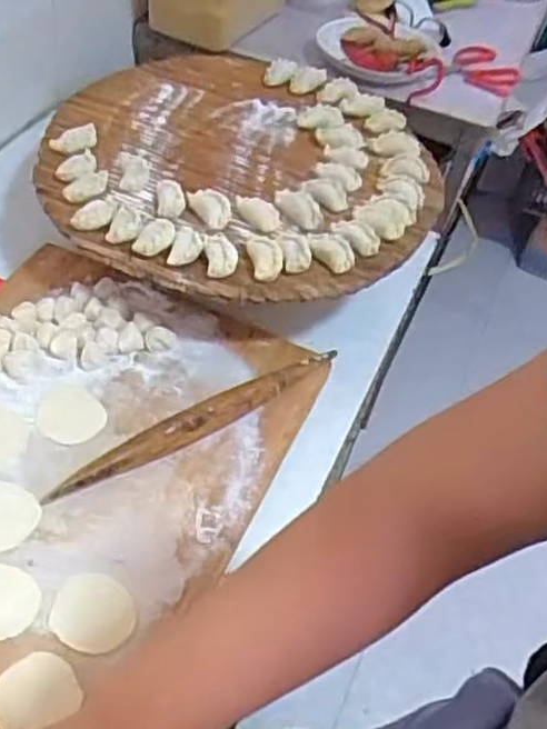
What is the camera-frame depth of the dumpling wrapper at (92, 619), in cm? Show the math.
Edge pixels: (49, 613), (136, 613)
True size across the view ≈ 7.1 cm
Apparent size = 136 - 49 = 87 px
Focal length ≈ 780 px
Depth = focal length * true size / apparent size = 780 * 7.1 / 87 = 63.7 cm
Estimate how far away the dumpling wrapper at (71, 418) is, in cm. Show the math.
Edge pixels: (35, 416), (107, 416)
True size across the view ≈ 7.1 cm
Apparent size = 107 - 35 = 72 px
Depth = focal length * true size / apparent size = 780 * 7.1 / 72 = 76.9 cm
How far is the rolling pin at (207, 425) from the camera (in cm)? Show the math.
Edge pixels: (41, 500), (337, 352)
True size across the view ≈ 32.2 cm
Apparent size = sqrt((337 - 41)^2 + (500 - 352)^2) = 331 px
Depth = focal length * true size / apparent size = 780 * 32.2 / 331 = 75.9 cm
